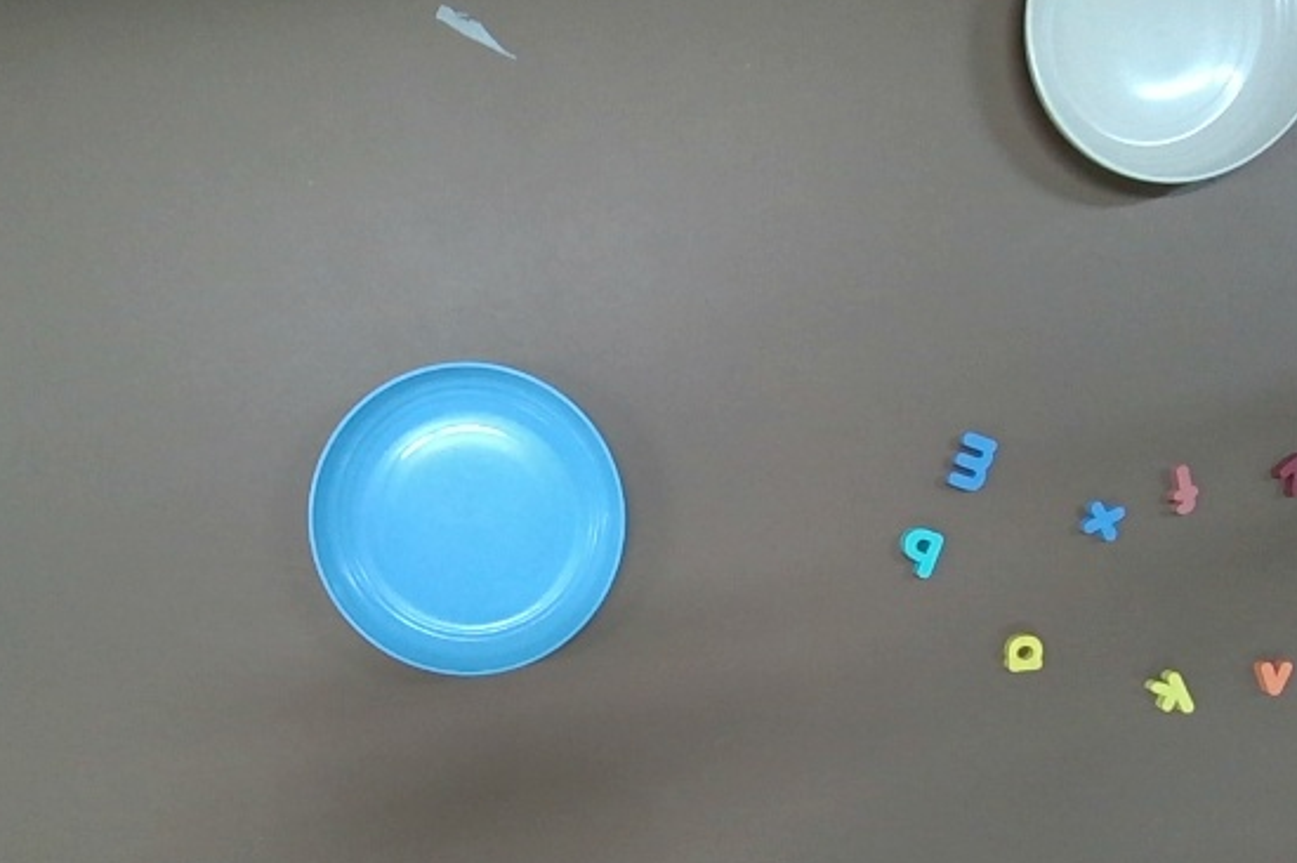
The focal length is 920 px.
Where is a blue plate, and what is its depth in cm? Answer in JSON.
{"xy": [468, 512], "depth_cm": 58.8}
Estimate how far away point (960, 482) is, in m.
0.608
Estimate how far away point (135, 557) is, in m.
0.588
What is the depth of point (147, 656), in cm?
59.7
